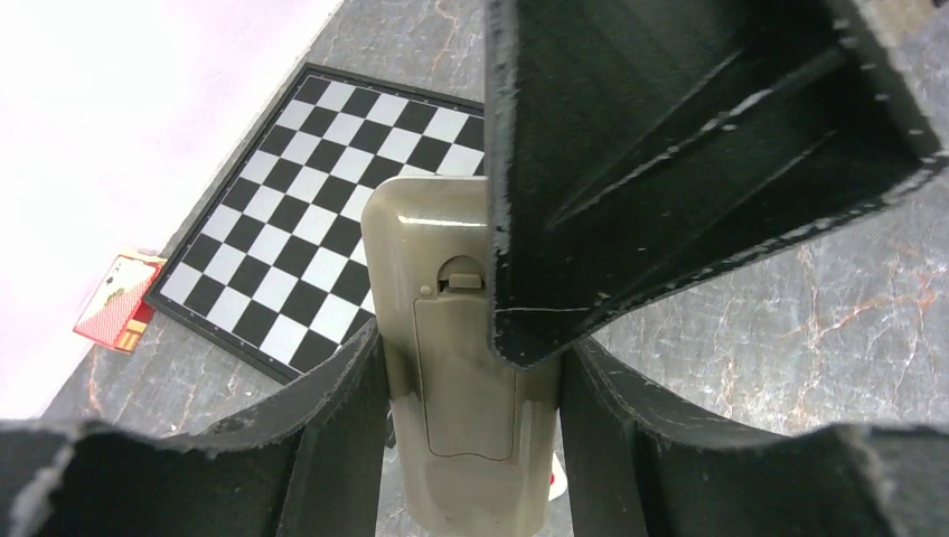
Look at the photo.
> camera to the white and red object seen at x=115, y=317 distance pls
481 mm
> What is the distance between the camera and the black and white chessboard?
455 mm
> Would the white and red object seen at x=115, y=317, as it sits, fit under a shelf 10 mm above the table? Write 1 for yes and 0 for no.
0
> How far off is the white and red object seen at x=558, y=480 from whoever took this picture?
338 mm
